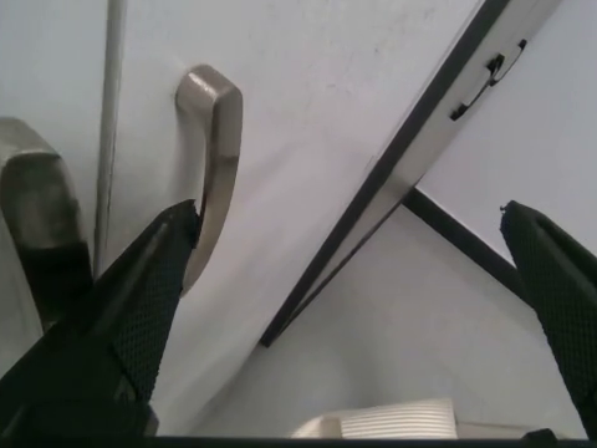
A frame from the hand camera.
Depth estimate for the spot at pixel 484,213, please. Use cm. The spot at pixel 484,213 sits about 146.4 centimeters away.
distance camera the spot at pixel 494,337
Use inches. 52.4 inches or so.
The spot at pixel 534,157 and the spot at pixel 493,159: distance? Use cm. Around 12.7 centimeters, point to point.
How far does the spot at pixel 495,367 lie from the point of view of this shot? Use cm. Maybe 119.9 centimeters.
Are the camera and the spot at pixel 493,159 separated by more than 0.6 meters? Yes.
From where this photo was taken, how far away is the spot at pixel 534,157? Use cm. I'd estimate 129.5 centimeters.
